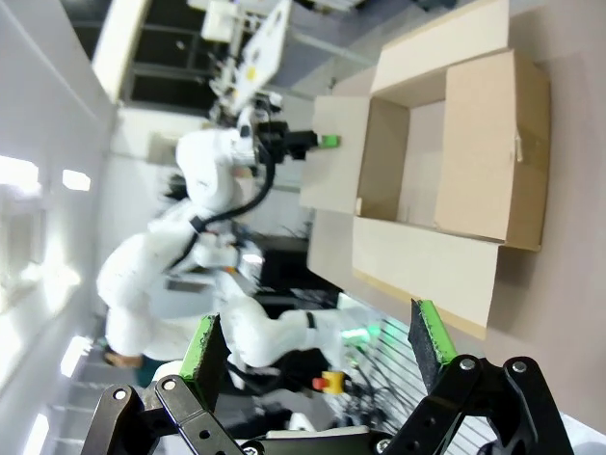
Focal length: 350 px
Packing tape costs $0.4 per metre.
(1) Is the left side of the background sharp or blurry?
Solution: The left side of the background is blurry.
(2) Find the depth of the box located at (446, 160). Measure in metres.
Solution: 0.46 meters
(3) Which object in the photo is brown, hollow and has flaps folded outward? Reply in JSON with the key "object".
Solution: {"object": "cardboard box"}
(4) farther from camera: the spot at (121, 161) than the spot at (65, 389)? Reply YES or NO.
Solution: YES
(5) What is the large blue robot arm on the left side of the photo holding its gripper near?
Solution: The large robot arm on the left is white, not blue, and its gripper is near an open flap of the cardboard box.
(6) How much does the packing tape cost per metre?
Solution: The packing tape costs $0.4 per metre.
